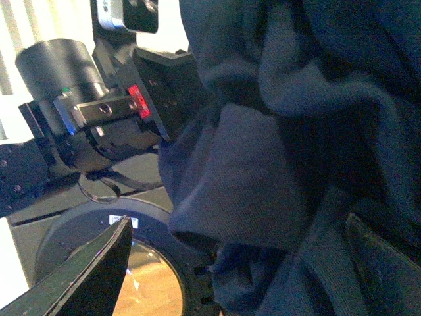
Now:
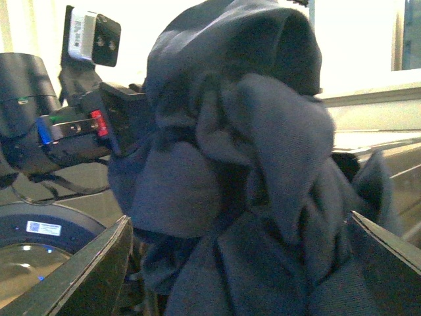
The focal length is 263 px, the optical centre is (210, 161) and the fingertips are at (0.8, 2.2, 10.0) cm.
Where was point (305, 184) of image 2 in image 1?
out of view
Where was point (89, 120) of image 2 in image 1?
[124, 98]
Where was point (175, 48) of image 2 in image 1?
out of view
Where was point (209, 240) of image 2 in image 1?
[299, 257]
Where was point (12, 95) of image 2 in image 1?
[57, 87]
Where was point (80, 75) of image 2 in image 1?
[118, 49]
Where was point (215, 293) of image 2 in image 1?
out of view
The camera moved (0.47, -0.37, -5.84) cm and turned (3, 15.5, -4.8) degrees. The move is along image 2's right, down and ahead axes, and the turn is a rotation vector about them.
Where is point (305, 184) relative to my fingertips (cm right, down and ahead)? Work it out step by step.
Match in image 1: out of view, so can't triangulate
Estimated depth ~ 11.9 cm
Right of the camera = (x - centre x) * depth / focal length = (305 - 210) * 11.9 / 263 = 4.3 cm
Down from the camera = (y - centre y) * depth / focal length = (184 - 161) * 11.9 / 263 = 1.0 cm
Offset = (right, down, depth) - fingertips = (4.3, 1.0, 11.9) - (0.8, 2.2, 10.0) = (3.5, -1.2, 1.9) cm
Would the fingertips close on that exact spot? no
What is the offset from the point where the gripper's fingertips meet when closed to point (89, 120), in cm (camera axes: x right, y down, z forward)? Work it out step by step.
Match in image 1: (124, 98)
Lens distortion: small
With the camera's turn undone = (124, 98) rotated by (-3, -15.5, 4.8) degrees = (43, 94)
Disparity in x = 43 - 89 = -46 px
Pixels from centre = 43 - 210 = -167 px
Depth = (focal length * move right - pixels from centre * move ahead) / disparity = (263 * 0.47 - (-167) * (-5.84)) / (-46) = (123.61 - 975.28) / (-46) = -851.67 / (-46) = 18.5 cm
Right of the camera = (x - centre x) * depth / focal length = (89 - 210) * 18.5 / 263 = -8.5 cm
Down from the camera = (y - centre y) * depth / focal length = (120 - 161) * 18.5 / 263 = -2.9 cm
Offset = (right, down, depth) - fingertips = (-8.5, -2.9, 18.5) - (0.8, 2.2, 10.0) = (-9.3, -5.1, 8.5) cm
Would the fingertips close on that exact spot? no
